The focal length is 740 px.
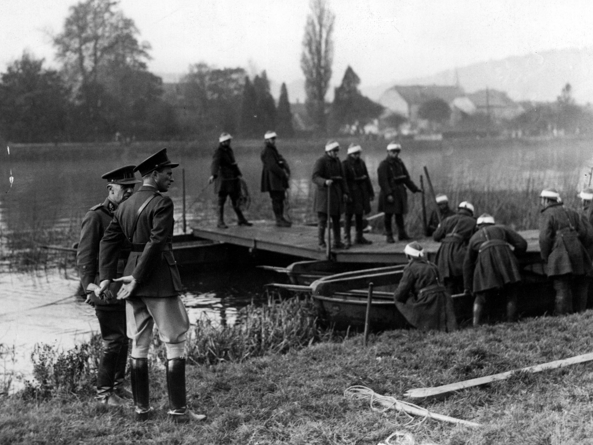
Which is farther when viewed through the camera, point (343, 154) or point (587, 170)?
point (343, 154)

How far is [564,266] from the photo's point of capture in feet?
32.5

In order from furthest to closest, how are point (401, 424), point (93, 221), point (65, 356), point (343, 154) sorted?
point (343, 154) → point (65, 356) → point (93, 221) → point (401, 424)

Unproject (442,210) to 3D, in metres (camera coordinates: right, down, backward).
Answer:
(2.45, -0.21, -12.43)

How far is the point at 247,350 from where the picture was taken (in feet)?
29.0

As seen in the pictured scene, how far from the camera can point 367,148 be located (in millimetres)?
40558

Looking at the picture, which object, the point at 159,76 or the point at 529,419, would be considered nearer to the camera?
the point at 529,419

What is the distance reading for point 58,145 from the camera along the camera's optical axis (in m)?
19.9

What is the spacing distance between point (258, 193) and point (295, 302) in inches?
541

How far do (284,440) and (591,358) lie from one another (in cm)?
303

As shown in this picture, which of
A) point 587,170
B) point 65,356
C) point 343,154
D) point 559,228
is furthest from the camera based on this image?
point 343,154

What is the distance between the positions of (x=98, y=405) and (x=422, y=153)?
120ft

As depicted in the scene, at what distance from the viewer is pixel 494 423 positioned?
16.8ft

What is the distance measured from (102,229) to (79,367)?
2.09 meters

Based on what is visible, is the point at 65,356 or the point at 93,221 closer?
the point at 93,221

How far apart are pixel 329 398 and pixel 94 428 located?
1.79 meters

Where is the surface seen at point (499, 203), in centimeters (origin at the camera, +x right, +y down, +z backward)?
(507, -48, -1852)

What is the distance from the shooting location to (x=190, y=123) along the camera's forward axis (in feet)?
77.8

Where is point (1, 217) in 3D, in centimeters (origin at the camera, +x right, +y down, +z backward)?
(-796, -14, -1995)

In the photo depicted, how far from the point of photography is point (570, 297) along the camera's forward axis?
10244mm

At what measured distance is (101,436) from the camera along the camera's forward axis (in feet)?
16.4

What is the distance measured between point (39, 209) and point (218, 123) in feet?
25.9

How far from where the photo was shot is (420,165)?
30.7 metres
